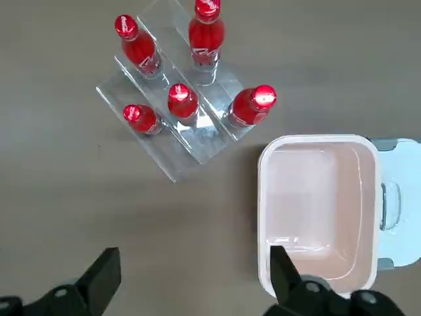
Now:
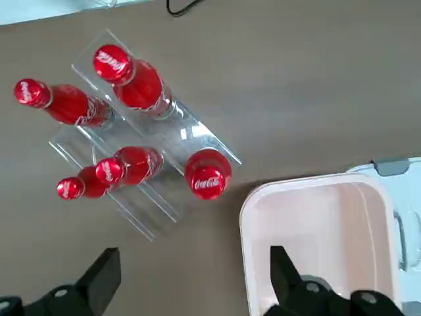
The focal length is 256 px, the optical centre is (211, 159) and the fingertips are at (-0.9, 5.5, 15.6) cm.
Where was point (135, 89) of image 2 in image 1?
[208, 32]
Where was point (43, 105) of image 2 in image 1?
[130, 39]
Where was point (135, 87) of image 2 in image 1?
[209, 29]
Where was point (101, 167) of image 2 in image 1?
[175, 90]
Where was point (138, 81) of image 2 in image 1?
[214, 25]
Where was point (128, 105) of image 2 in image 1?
[198, 45]
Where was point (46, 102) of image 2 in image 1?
[133, 37]
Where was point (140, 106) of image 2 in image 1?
[206, 48]
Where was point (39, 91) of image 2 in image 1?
[133, 26]
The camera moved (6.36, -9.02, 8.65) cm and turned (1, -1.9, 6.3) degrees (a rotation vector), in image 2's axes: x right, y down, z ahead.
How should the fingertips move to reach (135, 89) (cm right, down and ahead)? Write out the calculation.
Same point in image 1: (208, 32)
Lens distortion: small
With the camera's turn undone = (208, 32) rotated by (-1, 1.9, -6.3) degrees = (203, 38)
Disparity in x = 203 - 135 = 68 px
Pixels from centre = 203 - 211 = -8 px
Depth = (focal length * move right - pixels from centre * move ahead) / disparity = (256 * 6.36 - (-8) * 8.65) / 68 = (1628.16 - (-69.2)) / 68 = 1697.36 / 68 = 25.0 cm
Right of the camera = (x - centre x) * depth / focal length = (135 - 211) * 25.0 / 256 = -7.4 cm
Down from the camera = (y - centre y) * depth / focal length = (89 - 159) * 25.0 / 256 = -6.8 cm
From the fingertips = (right, down, depth) - fingertips = (-7.4, -6.8, 25.0) - (-0.9, 5.5, 15.6) = (-6.5, -12.3, 9.4) cm
Would the fingertips close on that exact spot? no
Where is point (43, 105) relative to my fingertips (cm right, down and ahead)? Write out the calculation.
Same point in image 1: (130, 39)
Lens distortion: small
With the camera's turn undone = (130, 39) rotated by (-1, 1.9, -6.3) degrees = (128, 55)
Disparity in x = 128 - 43 = 85 px
Pixels from centre = 128 - 211 = -83 px
Depth = (focal length * move right - pixels from centre * move ahead) / disparity = (256 * 6.36 - (-83) * 8.65) / 85 = (1628.16 - (-717.95)) / 85 = 2346.11 / 85 = 27.6 cm
Right of the camera ≈ -18.3 cm
Down from the camera ≈ -5.8 cm
From the fingertips = (right, down, depth) - fingertips = (-18.3, -5.8, 27.6) - (-0.9, 5.5, 15.6) = (-17.4, -11.3, 12.0) cm
Would the fingertips close on that exact spot? no
